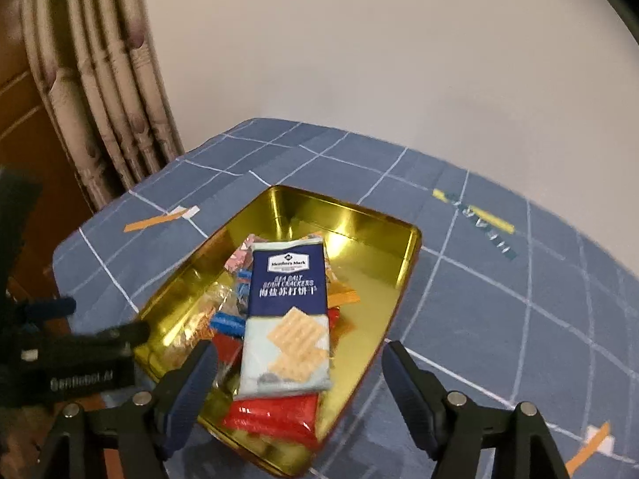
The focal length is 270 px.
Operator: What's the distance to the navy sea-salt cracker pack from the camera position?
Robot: 15.7 cm
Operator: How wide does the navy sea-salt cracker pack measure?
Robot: 5.2 cm
